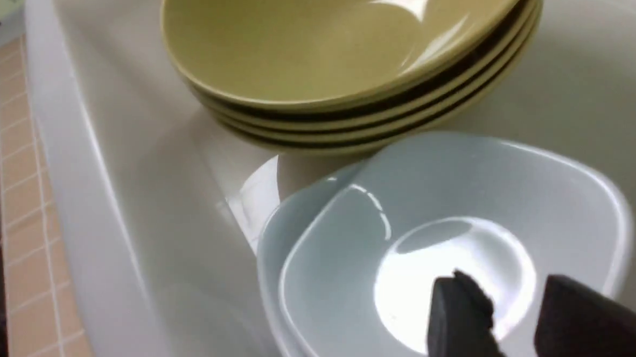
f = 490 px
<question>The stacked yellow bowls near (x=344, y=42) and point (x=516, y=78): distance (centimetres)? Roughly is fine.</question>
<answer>About 13 cm.</answer>
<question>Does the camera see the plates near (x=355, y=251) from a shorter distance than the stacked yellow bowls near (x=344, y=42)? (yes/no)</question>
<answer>Yes.</answer>
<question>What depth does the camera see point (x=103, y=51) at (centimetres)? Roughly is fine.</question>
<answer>About 35 cm.</answer>
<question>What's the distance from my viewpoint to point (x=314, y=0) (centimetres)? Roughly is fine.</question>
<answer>About 37 cm.</answer>
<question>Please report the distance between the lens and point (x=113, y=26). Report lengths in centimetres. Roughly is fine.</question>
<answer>About 36 cm.</answer>
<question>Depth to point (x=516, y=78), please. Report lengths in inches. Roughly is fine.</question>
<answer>About 14 in.</answer>
